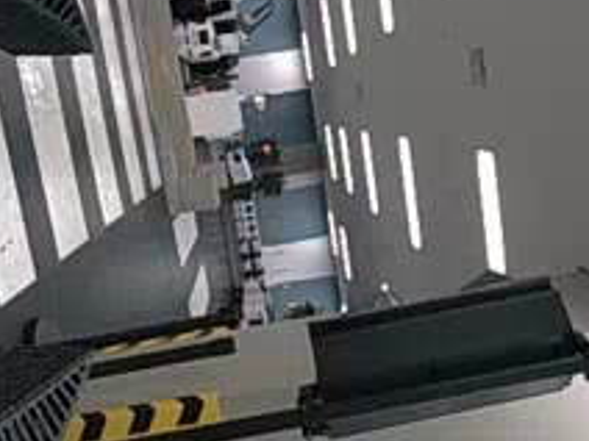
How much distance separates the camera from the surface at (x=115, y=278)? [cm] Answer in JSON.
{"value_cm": 408.9}
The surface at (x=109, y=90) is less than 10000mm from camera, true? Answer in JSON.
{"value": true}
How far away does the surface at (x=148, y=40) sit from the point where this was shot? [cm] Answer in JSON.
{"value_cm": 678.6}
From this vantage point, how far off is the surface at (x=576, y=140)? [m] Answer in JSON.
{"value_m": 3.015}
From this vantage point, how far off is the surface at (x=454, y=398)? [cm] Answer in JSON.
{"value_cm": 170.1}
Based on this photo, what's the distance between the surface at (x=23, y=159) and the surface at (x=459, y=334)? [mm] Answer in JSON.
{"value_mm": 2175}
